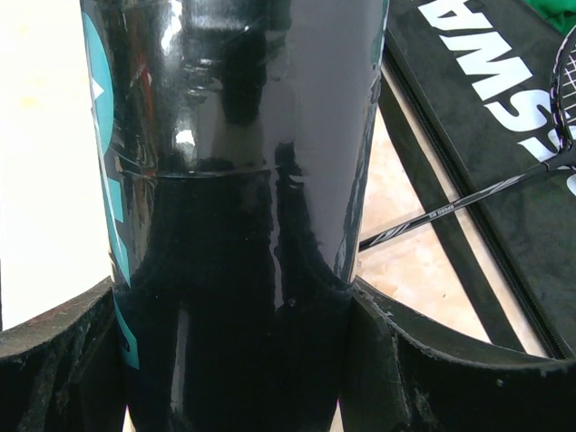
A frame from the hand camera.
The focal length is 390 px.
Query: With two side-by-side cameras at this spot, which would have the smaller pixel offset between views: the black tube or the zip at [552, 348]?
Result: The zip
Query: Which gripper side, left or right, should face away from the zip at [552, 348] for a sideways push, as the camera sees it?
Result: Left
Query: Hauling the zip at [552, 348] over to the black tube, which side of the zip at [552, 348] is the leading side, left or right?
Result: Left
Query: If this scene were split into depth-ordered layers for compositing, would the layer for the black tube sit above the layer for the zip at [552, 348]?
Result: Yes
